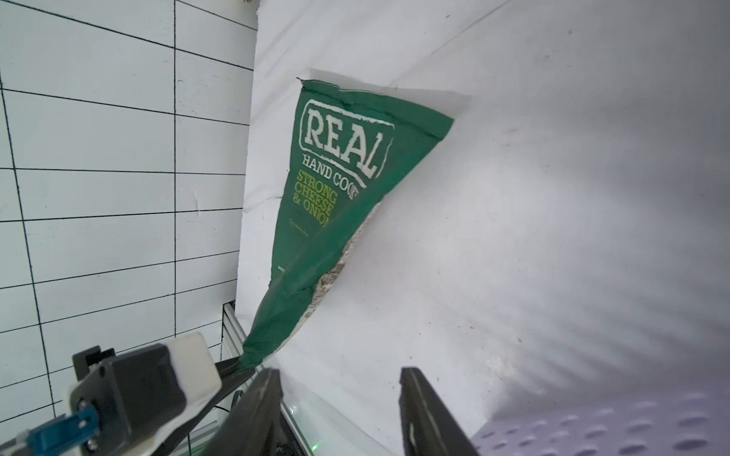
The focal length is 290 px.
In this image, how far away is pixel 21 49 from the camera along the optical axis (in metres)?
0.279

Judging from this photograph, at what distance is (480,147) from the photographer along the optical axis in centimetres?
18.5

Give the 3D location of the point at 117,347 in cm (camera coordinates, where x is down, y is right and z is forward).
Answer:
(18.8, -41.9, 44.8)

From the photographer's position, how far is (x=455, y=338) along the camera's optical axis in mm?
207

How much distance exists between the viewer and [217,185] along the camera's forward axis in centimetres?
47.5

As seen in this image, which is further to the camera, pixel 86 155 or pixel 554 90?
pixel 86 155

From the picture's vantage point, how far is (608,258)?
5.78 inches

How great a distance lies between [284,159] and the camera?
360mm

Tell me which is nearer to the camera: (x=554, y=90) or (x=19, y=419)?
(x=554, y=90)

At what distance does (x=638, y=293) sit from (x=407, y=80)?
179mm

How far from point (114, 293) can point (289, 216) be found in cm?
33.5

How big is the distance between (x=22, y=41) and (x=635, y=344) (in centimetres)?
57.5

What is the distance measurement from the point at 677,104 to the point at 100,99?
527 mm

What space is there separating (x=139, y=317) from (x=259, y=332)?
14.89 inches

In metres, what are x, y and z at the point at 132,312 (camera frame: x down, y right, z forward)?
(0.132, -0.391, 0.447)

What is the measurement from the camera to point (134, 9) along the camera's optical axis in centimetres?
33.3

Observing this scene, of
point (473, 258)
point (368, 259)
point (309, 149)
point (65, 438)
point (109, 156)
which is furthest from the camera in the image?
point (109, 156)

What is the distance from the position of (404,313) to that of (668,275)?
5.84 inches

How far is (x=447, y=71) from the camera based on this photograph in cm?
19.7

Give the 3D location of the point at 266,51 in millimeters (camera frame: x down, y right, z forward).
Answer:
(-227, -137, 375)

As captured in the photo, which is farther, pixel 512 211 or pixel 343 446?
pixel 343 446

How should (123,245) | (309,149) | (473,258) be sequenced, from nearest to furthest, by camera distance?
(473,258) → (309,149) → (123,245)

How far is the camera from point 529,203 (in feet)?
0.552
